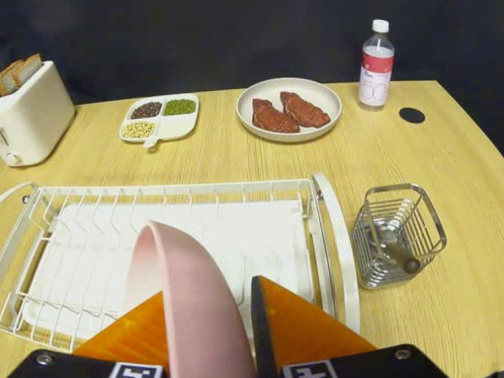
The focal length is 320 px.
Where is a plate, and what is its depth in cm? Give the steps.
Location: (266, 89)
Edge pixels: (236, 109), (341, 109)
Apparent size = 341 - 236 = 105 px
Actual size: about 19.3 cm
Depth = focal length * actual size / apparent size = 320 * 19.3 / 105 = 58.8 cm
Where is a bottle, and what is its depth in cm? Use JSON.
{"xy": [376, 49], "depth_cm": 49.3}
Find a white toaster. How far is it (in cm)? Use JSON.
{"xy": [25, 119], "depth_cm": 49.5}
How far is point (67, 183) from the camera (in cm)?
50.2
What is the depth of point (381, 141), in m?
0.495
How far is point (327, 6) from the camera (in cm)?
59.7
